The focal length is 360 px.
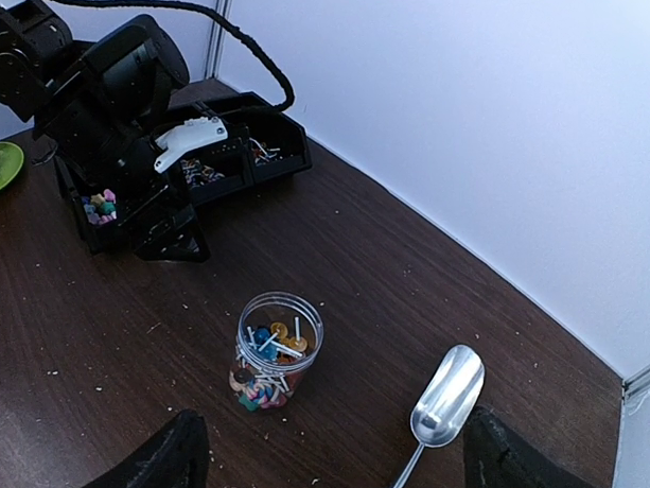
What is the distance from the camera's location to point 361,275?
48.0 cm

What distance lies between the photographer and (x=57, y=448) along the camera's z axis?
0.222 m

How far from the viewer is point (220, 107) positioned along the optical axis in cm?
57.2

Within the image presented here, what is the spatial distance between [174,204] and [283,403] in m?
0.209

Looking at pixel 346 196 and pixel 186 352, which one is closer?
pixel 186 352

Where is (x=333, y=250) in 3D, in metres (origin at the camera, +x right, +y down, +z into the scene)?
(0.012, 0.009, 0.497)

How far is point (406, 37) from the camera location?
52.3 cm

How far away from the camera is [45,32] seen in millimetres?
177

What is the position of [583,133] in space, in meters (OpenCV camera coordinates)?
(0.382, -0.162, 0.419)

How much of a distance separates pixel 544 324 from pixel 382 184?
394 millimetres

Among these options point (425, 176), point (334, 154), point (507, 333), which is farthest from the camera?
point (334, 154)

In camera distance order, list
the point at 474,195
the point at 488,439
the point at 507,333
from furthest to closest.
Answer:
1. the point at 474,195
2. the point at 507,333
3. the point at 488,439

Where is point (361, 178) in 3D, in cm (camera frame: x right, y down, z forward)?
(6.6, -11.9, 64.8)

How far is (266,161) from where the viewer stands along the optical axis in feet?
1.870

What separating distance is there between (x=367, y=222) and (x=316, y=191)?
0.097 metres

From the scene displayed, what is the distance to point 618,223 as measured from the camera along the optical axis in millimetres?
431

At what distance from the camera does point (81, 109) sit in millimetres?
220

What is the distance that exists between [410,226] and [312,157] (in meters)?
0.220

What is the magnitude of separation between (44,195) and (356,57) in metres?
0.565

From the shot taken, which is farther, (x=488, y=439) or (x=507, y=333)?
(x=507, y=333)

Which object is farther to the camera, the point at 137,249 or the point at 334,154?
the point at 334,154

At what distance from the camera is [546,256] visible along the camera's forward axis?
0.530 m

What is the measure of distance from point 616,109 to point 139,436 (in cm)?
69.7
